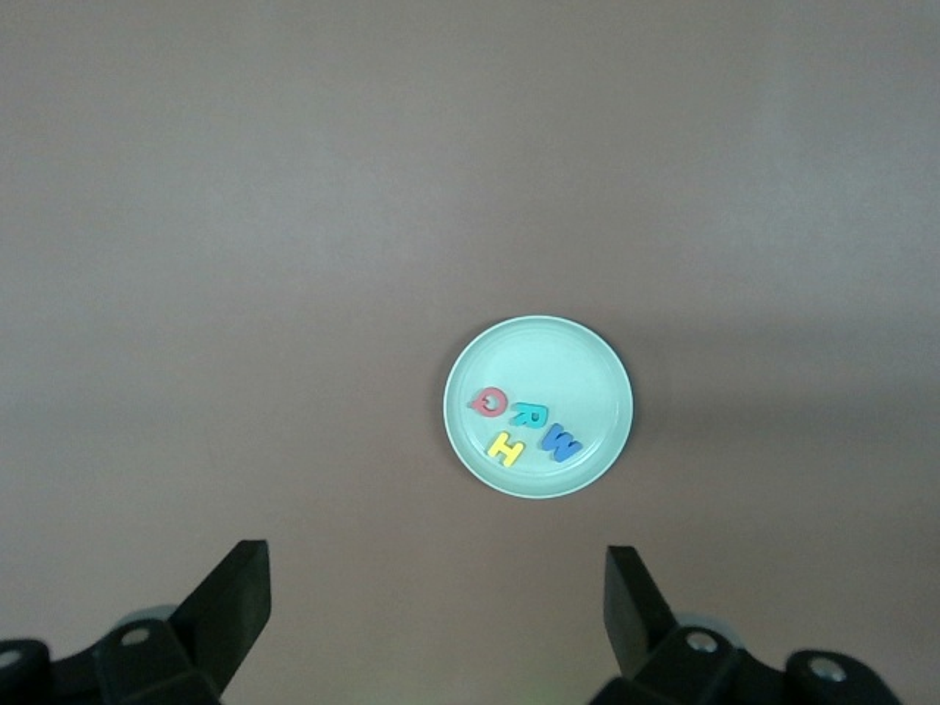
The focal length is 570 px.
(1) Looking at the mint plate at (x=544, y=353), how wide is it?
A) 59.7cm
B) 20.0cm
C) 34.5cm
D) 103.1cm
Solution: B) 20.0cm
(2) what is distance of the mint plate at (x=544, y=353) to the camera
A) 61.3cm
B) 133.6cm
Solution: A) 61.3cm
